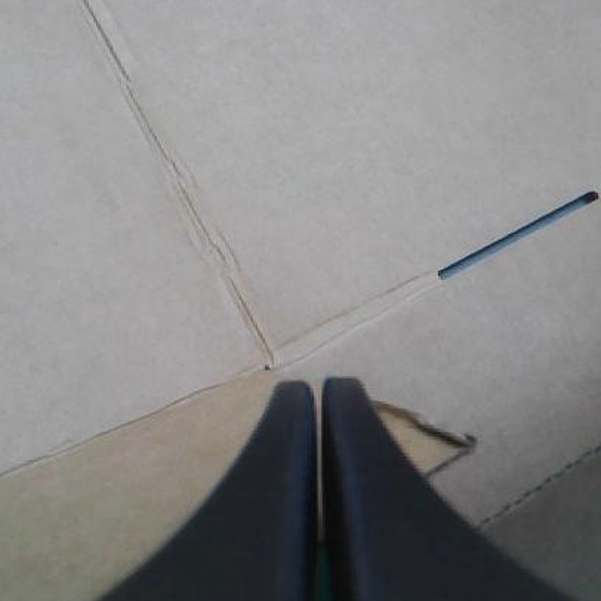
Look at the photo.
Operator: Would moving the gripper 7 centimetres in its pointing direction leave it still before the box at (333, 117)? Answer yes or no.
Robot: yes
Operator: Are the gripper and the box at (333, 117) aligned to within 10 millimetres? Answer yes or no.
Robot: no
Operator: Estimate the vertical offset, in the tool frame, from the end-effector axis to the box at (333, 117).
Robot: 2.3 centimetres up
